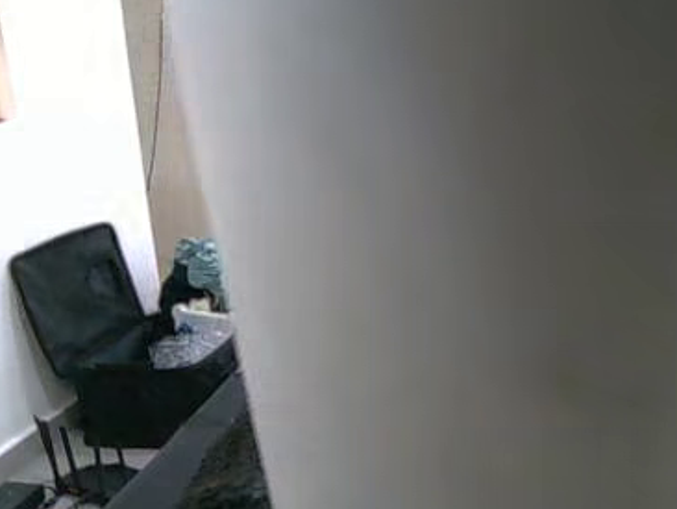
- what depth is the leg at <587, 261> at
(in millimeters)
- 44 millimeters.
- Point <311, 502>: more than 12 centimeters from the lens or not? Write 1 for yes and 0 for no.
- 0
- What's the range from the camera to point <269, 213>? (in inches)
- 2.1 inches.
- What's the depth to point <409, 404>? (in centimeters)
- 5.2 centimeters.
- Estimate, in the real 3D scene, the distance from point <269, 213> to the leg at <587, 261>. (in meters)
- 0.022 meters.
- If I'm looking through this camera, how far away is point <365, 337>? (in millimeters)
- 52 millimeters.
